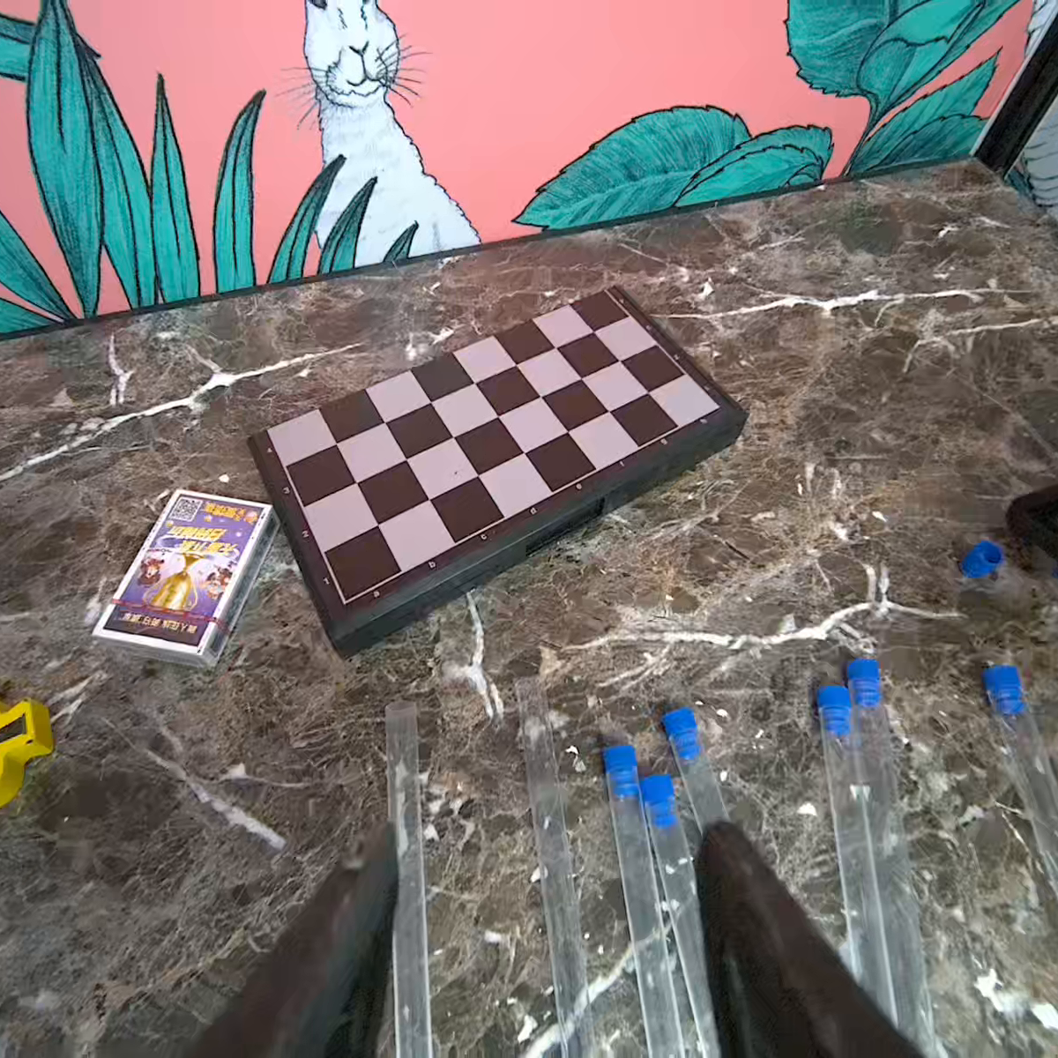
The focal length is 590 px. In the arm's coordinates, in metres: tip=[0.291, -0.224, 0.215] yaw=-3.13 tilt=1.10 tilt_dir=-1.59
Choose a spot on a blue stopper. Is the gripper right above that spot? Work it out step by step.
Blue stopper: pixel (985, 560)
Spot straight below the gripper: (517, 926)
Gap right in the picture ≈ 0.270 m
Gap up in the picture ≈ 0.165 m
Picture right, in the arm's axes = (cos(yaw), sin(yaw)) = (cos(-3.13), sin(-3.13)) = (-1.000, -0.012)
Picture up, in the arm's axes = (-sin(yaw), cos(yaw)) = (0.012, -1.000)
Move = gap right * picture right + gap up * picture up = 0.270 * (-1.000, -0.012) + 0.165 * (0.012, -1.000) = (-0.268, -0.168) m
New position = tip + move = (0.291, -0.224) + (-0.268, -0.168) = (0.023, -0.392) m
Length of the move = sqrt((-0.268)^2 + (-0.168)^2) = 0.316 m
Lined up (within 0.02 m)? 0.316 >= 0.02, so no
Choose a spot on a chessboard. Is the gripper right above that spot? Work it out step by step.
Chessboard: pixel (426, 479)
Spot straight below the gripper: (517, 926)
Gap right in the picture ≈ -0.057 m
Gap up in the picture ≈ 0.206 m
Picture right, in the arm's axes = (cos(yaw), sin(yaw)) = (cos(-3.13), sin(-3.13)) = (-1.000, -0.012)
Picture up, in the arm's axes = (-sin(yaw), cos(yaw)) = (0.012, -1.000)
Move = gap right * picture right + gap up * picture up = -0.057 * (-1.000, -0.012) + 0.206 * (0.012, -1.000) = (0.059, -0.205) m
New position = tip + move = (0.291, -0.224) + (0.059, -0.205) = (0.350, -0.429) m
Length of the move = sqrt(0.059^2 + (-0.205)^2) = 0.213 m
Lined up (within 0.02 m)? 0.213 >= 0.02, so no
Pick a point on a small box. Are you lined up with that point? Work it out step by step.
Small box: pixel (185, 585)
Spot straight below the gripper: (517, 926)
Gap right in the picture ≈ -0.181 m
Gap up in the picture ≈ 0.144 m
Picture right, in the arm's axes = (cos(yaw), sin(yaw)) = (cos(-3.13), sin(-3.13)) = (-1.000, -0.012)
Picture up, in the arm's axes = (-sin(yaw), cos(yaw)) = (0.012, -1.000)
Move = gap right * picture right + gap up * picture up = -0.181 * (-1.000, -0.012) + 0.144 * (0.012, -1.000) = (0.183, -0.142) m
New position = tip + move = (0.291, -0.224) + (0.183, -0.142) = (0.474, -0.366) m
Length of the move = sqrt(0.183^2 + (-0.142)^2) = 0.232 m
Lined up (within 0.02 m)? 0.232 >= 0.02, so no
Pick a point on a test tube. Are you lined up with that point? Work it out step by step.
Test tube: pixel (1031, 765)
Spot straight below the gripper: (517, 926)
Gap right in the picture ≈ 0.254 m
Gap up in the picture ≈ 0.061 m
Picture right, in the arm's axes = (cos(yaw), sin(yaw)) = (cos(-3.13), sin(-3.13)) = (-1.000, -0.012)
Picture up, in the arm's axes = (-sin(yaw), cos(yaw)) = (0.012, -1.000)
Move = gap right * picture right + gap up * picture up = 0.254 * (-1.000, -0.012) + 0.061 * (0.012, -1.000) = (-0.253, -0.064) m
New position = tip + move = (0.291, -0.224) + (-0.253, -0.064) = (0.038, -0.288) m
Length of the move = sqrt((-0.253)^2 + (-0.064)^2) = 0.261 m
Lined up (within 0.02 m)? 0.261 >= 0.02, so no
